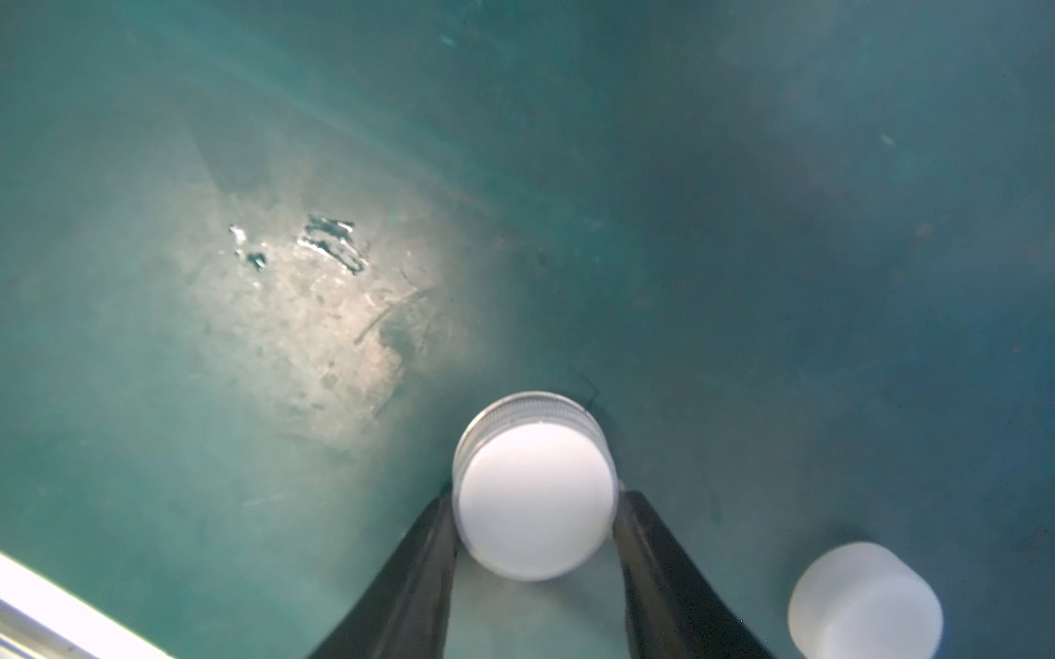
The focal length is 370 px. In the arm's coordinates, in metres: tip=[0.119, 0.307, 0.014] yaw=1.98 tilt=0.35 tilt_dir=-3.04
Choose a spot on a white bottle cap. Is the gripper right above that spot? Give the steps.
White bottle cap: pixel (537, 495)
Going straight down, the gripper lands at: (530, 519)
Offset right in the image: about 0.000 m
Offset up in the image: about 0.012 m
Image right, in the arm's axes = (cos(yaw), sin(yaw)) = (cos(1.98), sin(1.98)) = (-0.398, 0.917)
Image up, in the arm's axes = (-sin(yaw), cos(yaw)) = (-0.917, -0.398)
Move = offset right * image right + offset up * image up = 0.000 * (-0.398, 0.917) + 0.012 * (-0.917, -0.398) = (-0.011, -0.005) m
New position = tip + move = (0.119, 0.307) + (-0.011, -0.005) = (0.108, 0.302) m
Distance to move = sqrt((-0.011)^2 + (-0.005)^2) = 0.012 m
Lined up (within 0.02 m)? 0.012 < 0.02, so yes
